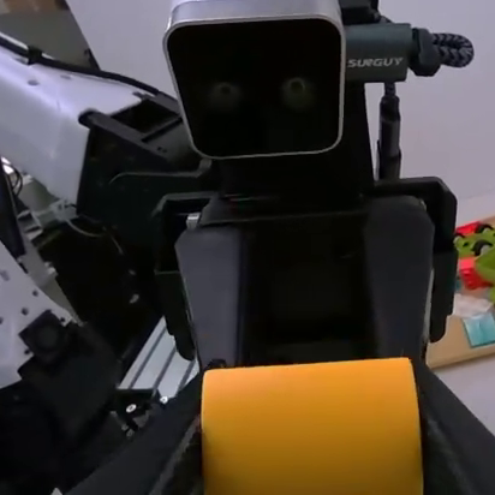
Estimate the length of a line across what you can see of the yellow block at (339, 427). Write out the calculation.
Real span ~ 3.2 cm
Edges: (202, 427), (418, 427)
Span in the image = 418 - 202 = 216 px
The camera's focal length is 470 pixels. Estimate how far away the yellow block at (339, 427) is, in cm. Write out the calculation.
Depth = focal length * real span / span in the image = 470 * 3.2 / 216 = 7.0 cm
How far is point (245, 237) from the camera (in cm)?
13.7
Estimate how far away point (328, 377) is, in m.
0.072
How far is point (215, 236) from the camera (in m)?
0.135
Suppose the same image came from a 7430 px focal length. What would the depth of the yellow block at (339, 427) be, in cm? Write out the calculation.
Depth = focal length * real span / span in the image = 7430 * 3.2 / 216 = 110.1 cm
